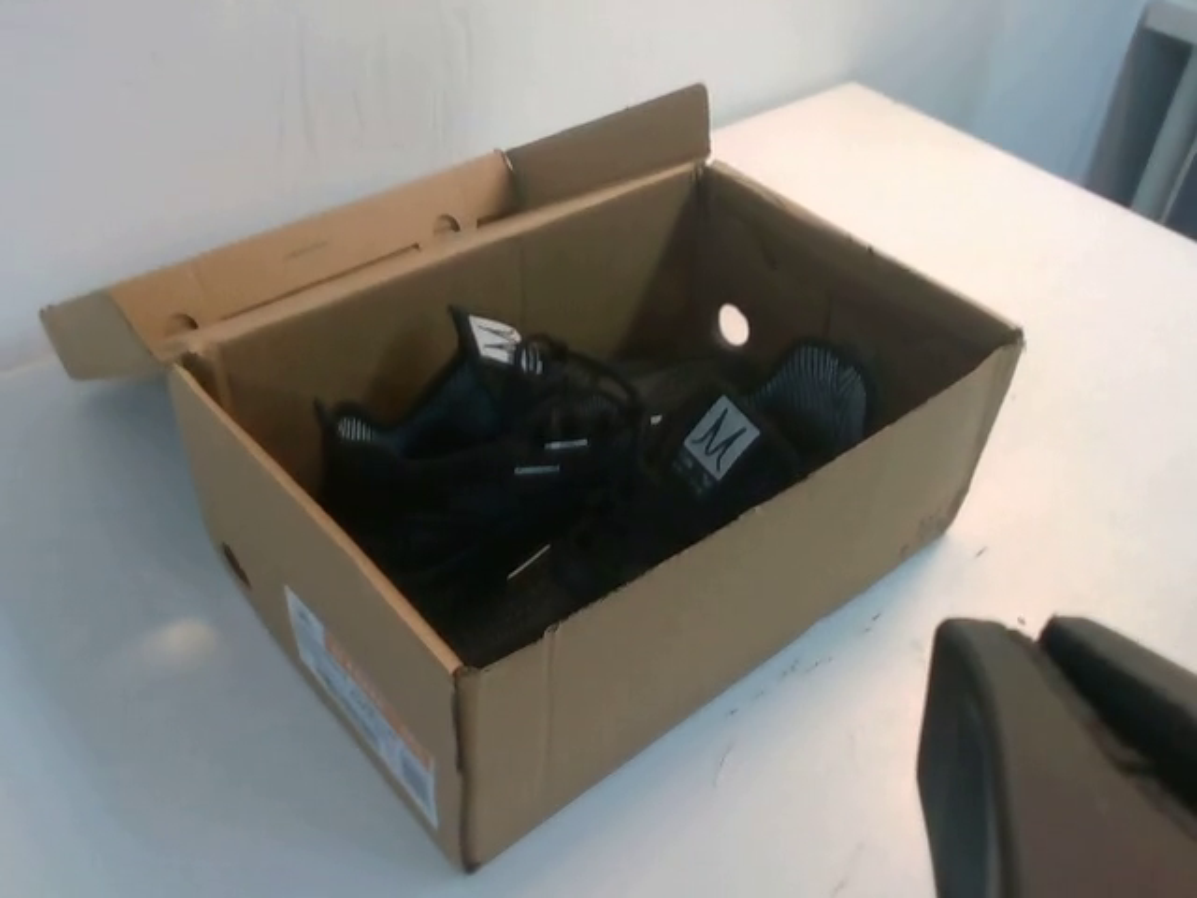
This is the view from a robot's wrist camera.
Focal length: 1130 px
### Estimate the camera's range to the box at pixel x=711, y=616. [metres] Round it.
About 0.46 metres from the camera.

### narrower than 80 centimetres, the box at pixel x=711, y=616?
yes

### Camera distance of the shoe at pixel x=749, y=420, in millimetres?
It's about 476 millimetres away.

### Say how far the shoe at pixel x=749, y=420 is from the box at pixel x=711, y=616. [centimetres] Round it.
It comes to 8 centimetres.

